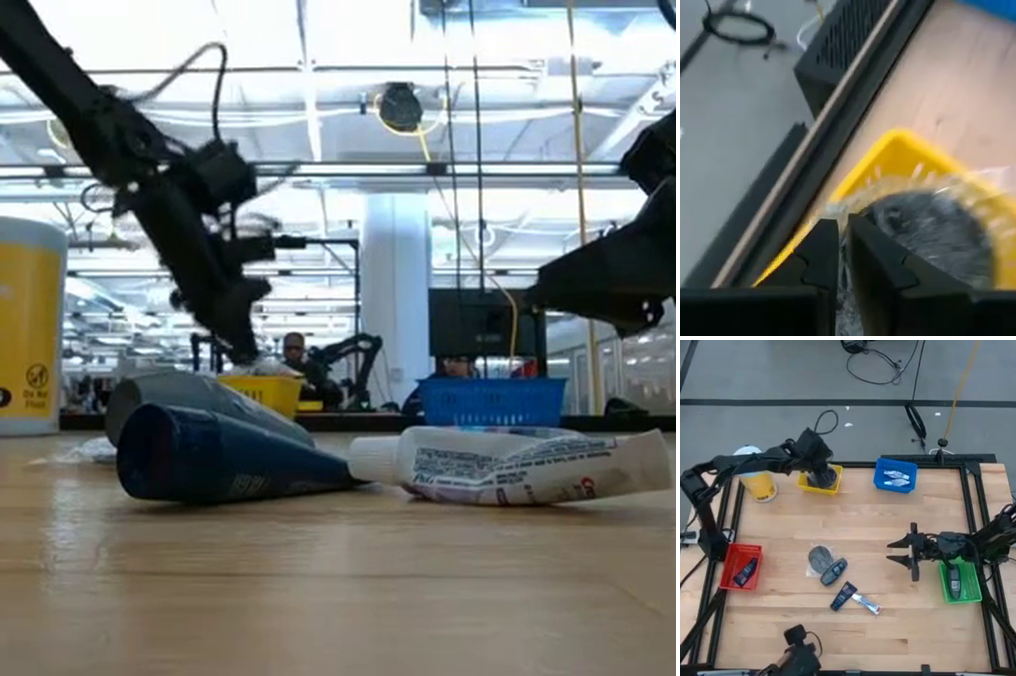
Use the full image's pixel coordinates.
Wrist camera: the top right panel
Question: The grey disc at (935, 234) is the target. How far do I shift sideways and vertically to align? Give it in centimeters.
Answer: Depth aside, aligning with the grey disc at (935, 234) needs a move of 4.1 centimeters to the right and 1.2 centimeters down.

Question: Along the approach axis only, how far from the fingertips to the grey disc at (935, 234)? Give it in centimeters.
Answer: The gripper's remaining advance to be level with the grey disc at (935, 234) is 1.2 centimeters.

